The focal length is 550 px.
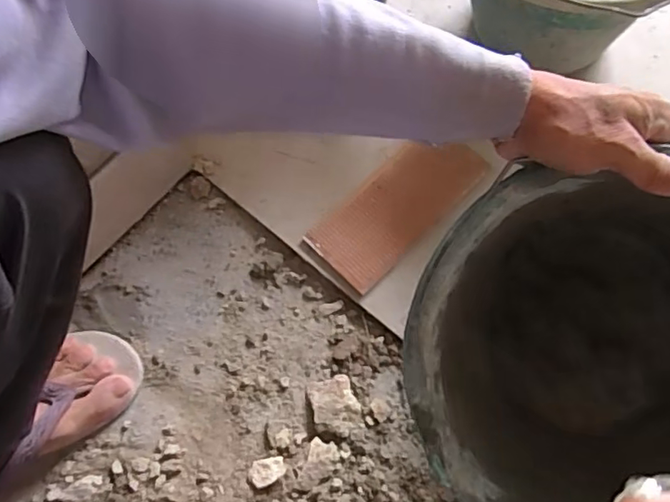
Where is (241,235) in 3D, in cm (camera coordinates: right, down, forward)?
(-9.4, -1.8, 58.8)

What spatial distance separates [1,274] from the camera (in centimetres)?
24.3

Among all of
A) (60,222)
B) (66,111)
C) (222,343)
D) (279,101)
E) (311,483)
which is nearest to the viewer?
(66,111)

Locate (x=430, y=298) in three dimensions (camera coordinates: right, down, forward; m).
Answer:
(0.062, 0.030, 0.349)

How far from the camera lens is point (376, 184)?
1.888 ft

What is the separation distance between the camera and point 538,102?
286 mm

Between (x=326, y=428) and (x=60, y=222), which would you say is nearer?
(x=60, y=222)

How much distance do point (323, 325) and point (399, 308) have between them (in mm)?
76

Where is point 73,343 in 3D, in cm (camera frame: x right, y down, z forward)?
(-24.2, 8.5, 55.8)

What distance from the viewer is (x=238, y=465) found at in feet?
1.704

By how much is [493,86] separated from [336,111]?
0.297ft

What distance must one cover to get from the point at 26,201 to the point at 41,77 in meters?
0.051

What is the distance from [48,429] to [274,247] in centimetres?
24.6

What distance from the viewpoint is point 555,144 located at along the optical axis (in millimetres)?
293

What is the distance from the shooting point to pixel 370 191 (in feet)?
1.887

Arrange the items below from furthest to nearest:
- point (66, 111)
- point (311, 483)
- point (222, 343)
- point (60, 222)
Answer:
point (222, 343)
point (311, 483)
point (60, 222)
point (66, 111)

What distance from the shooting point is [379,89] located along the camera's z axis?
11.70 inches

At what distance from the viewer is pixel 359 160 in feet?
1.925

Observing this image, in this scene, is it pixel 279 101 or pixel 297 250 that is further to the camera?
pixel 297 250

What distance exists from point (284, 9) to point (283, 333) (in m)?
0.353

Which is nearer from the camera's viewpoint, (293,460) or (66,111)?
(66,111)

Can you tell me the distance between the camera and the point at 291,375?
1.771 ft

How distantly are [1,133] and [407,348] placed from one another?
0.245 metres
